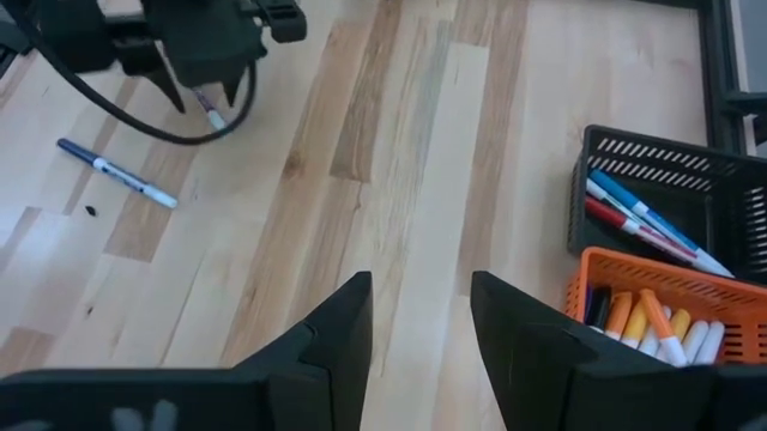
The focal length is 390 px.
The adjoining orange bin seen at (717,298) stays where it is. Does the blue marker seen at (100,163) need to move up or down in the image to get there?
down
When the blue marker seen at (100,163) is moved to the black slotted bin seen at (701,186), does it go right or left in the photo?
right
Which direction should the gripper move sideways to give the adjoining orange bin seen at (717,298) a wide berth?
left
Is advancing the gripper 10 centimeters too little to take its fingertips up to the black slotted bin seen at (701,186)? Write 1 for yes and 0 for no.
1
